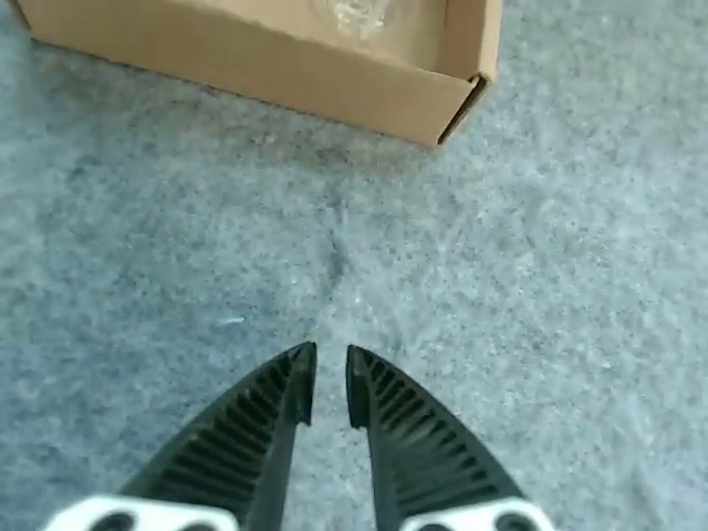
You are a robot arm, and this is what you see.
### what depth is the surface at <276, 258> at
16.6 centimeters.

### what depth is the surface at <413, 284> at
17.4 centimeters.

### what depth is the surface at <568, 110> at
21.8 centimeters.

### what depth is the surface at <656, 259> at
20.3 centimeters.

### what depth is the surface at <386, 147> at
19.0 centimeters.

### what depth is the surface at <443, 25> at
21.5 centimeters.

